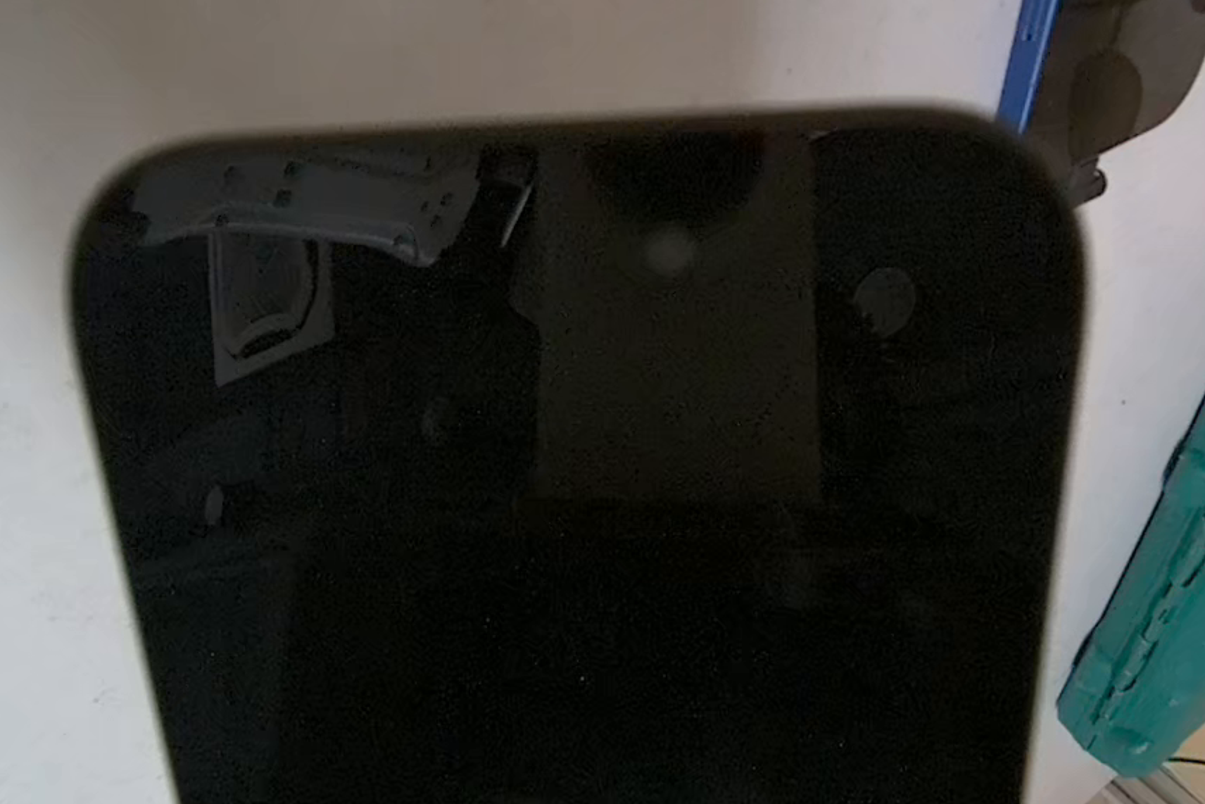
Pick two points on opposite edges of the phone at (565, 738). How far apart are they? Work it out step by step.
Actual span ≈ 7.2 cm
Opposite edges: (162, 738), (1031, 738)
Span in the image = 1031 - 162 = 869 px
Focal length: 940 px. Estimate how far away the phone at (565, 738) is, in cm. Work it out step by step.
Distance = focal length · actual span / span in the image = 940 · 7.2 / 869 = 7.8 cm
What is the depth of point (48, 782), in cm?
16.4
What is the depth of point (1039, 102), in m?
0.21
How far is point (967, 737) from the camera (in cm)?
7.7
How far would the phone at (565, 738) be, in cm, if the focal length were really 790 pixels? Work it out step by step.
Distance = focal length · actual span / span in the image = 790 · 7.2 / 869 = 6.5 cm
